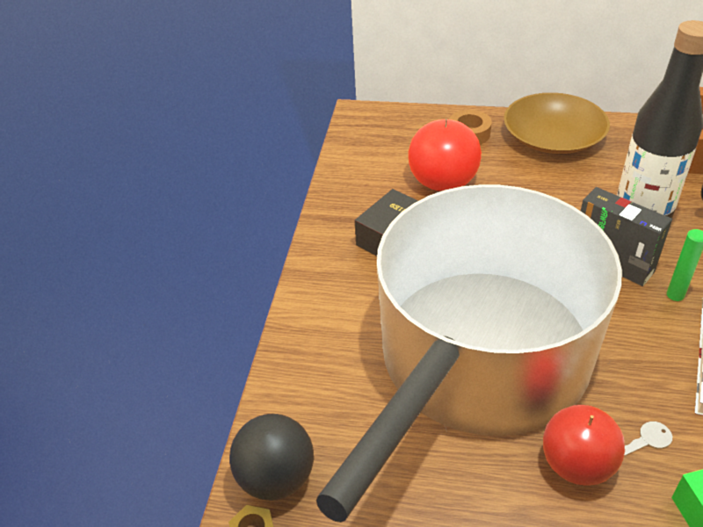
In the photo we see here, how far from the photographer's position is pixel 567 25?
1.10 metres

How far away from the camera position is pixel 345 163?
0.92m

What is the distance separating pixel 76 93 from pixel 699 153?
1.94m

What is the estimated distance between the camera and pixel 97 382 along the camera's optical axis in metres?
1.48

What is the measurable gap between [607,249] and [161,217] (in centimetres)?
139.6

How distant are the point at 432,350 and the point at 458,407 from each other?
0.280ft

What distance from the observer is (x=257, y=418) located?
0.58 meters

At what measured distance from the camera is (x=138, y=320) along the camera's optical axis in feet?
5.23

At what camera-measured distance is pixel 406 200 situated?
79.8cm

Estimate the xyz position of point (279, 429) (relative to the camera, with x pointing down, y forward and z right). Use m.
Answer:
(0.127, 0.567, -0.055)

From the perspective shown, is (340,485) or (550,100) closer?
(340,485)

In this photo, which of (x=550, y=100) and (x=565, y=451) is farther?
(x=550, y=100)

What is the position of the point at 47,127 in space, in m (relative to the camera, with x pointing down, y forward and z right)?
(-0.395, 2.154, -0.883)

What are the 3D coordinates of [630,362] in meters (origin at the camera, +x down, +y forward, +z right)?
(0.090, 0.677, 0.255)

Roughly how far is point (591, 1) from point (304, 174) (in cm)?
99.5

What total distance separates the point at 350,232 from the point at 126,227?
1.14m

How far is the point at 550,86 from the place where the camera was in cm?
117.5

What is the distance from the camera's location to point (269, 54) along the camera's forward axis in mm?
2400

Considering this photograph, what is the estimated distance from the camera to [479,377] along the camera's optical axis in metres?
0.57

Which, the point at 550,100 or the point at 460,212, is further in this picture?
the point at 550,100

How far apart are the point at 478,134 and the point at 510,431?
421mm

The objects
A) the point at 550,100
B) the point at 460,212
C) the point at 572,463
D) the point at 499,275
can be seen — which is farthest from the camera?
the point at 550,100

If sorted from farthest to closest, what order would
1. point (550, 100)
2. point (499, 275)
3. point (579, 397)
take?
1. point (550, 100)
2. point (499, 275)
3. point (579, 397)
